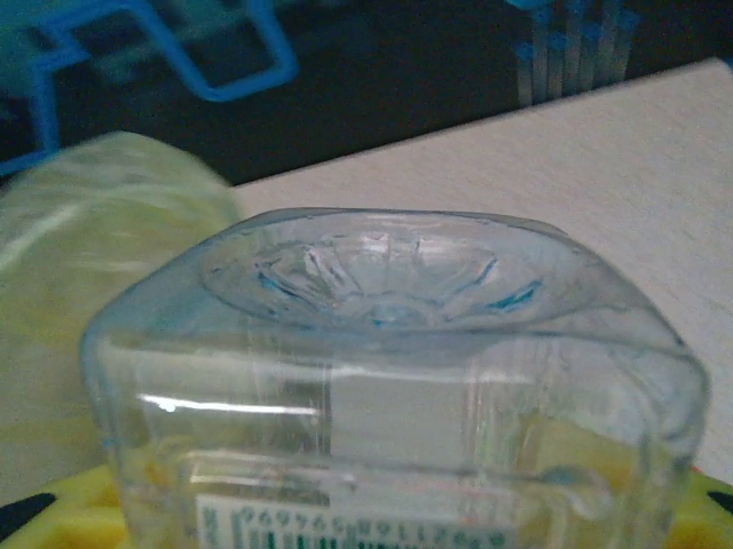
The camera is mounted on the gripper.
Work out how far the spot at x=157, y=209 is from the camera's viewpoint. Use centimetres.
I'd say 30 cm.
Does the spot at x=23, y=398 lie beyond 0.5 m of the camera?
Nope.
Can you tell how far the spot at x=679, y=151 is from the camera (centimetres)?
49 cm or so.
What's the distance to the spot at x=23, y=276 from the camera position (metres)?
0.32 m from the camera.
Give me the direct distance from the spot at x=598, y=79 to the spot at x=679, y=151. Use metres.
It comes to 0.14 m.
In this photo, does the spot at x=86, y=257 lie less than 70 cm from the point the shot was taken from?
Yep.
